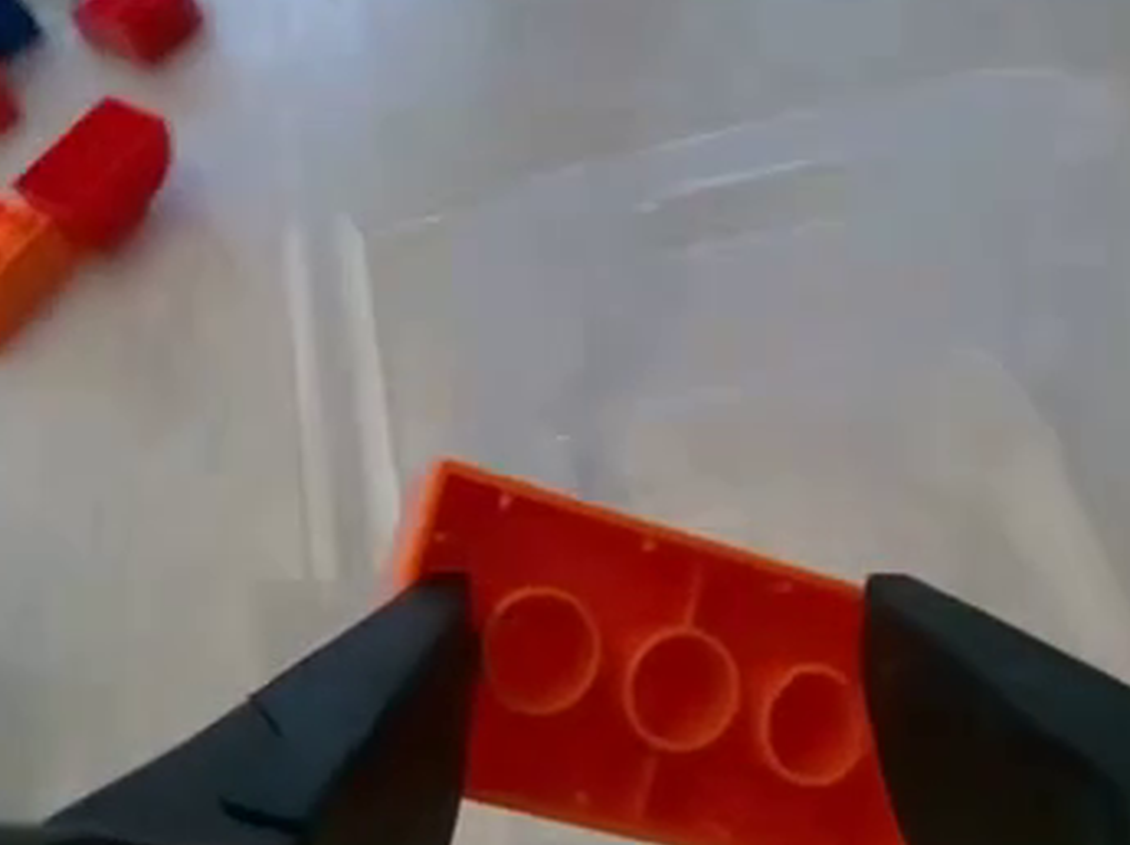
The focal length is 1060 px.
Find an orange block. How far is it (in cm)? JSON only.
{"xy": [673, 728], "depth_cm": 10.9}
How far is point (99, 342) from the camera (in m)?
0.340
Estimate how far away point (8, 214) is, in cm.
34.6
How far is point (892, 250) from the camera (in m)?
0.300
